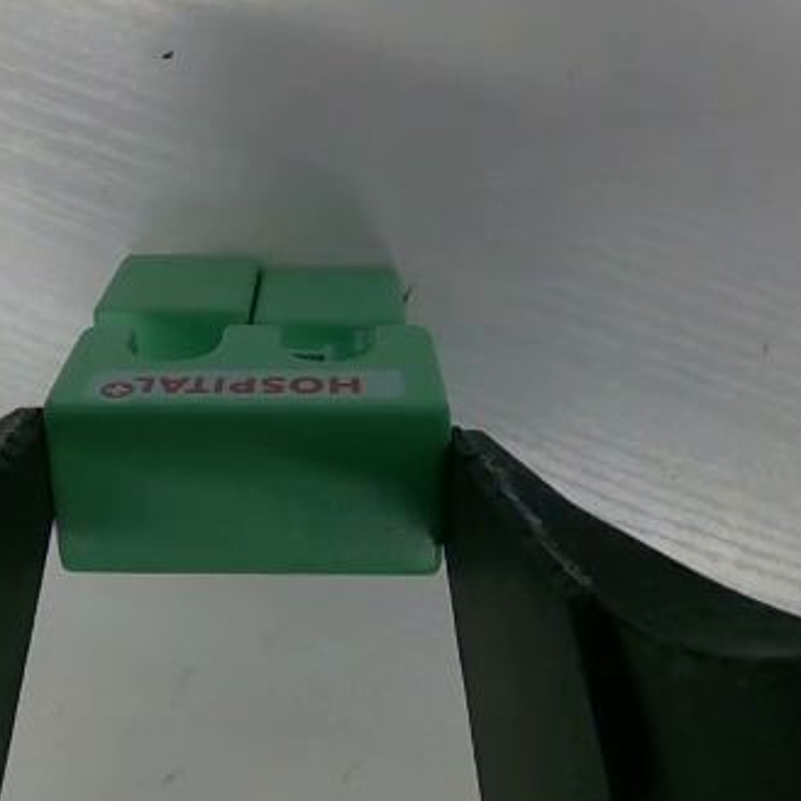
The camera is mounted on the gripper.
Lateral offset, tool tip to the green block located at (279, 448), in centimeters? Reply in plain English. It's 0.5 cm to the right.
